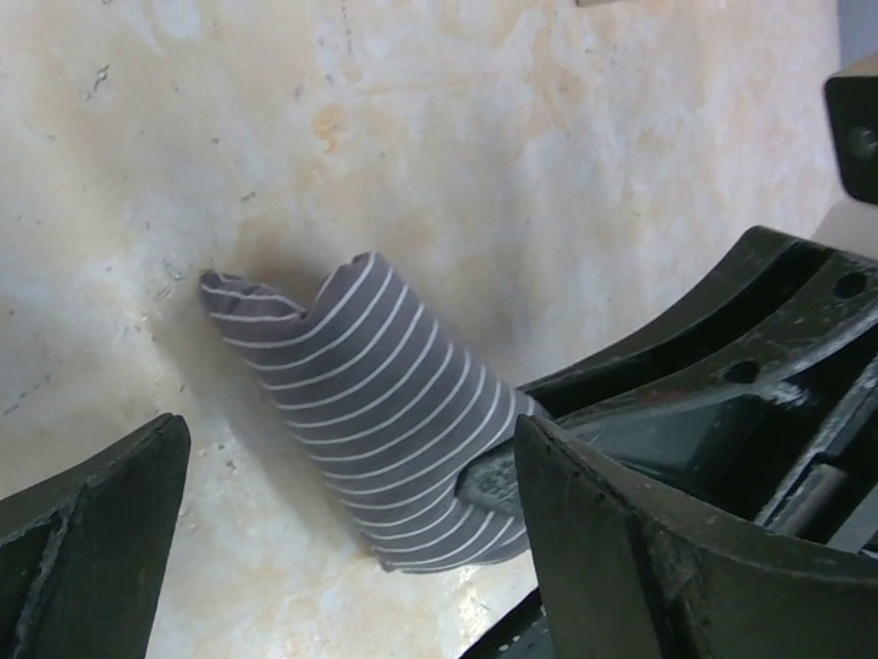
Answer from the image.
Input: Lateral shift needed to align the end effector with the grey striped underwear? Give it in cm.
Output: 0.8 cm to the right
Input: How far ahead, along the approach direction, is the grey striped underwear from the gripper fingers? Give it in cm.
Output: approximately 1.5 cm
